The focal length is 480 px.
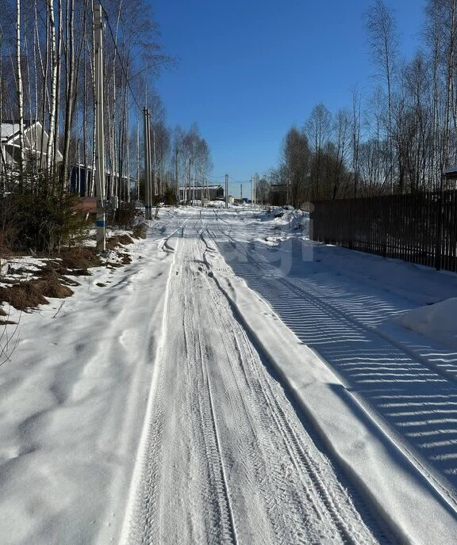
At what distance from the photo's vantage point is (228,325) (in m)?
6.86

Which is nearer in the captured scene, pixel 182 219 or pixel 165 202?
pixel 182 219

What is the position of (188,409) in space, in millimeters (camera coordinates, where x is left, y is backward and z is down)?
(331, -3984, 1137)

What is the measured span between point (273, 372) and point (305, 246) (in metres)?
13.8

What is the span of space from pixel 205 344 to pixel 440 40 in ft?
62.6

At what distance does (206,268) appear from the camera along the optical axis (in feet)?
42.9

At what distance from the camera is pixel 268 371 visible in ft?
16.3

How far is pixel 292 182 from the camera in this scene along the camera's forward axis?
5934 cm

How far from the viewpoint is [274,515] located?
2662 millimetres

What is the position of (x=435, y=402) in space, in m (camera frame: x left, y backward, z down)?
(-1.82, -4.24, 1.14)

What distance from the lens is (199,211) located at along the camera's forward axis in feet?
172

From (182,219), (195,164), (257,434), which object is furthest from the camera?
(195,164)

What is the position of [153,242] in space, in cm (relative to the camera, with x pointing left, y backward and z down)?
(304, -1958, -121)

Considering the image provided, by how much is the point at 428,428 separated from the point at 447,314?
291cm

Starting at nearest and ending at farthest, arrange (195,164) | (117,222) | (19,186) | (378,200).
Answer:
1. (19,186)
2. (378,200)
3. (117,222)
4. (195,164)

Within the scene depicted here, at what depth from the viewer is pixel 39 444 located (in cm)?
325

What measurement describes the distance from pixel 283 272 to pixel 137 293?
5.19 metres

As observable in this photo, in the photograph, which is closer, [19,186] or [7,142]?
[19,186]

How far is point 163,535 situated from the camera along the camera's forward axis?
2480 mm

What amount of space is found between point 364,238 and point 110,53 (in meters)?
19.2

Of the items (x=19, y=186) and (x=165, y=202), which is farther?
(x=165, y=202)

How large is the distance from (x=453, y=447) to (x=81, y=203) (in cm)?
1184

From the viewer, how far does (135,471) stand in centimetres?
302
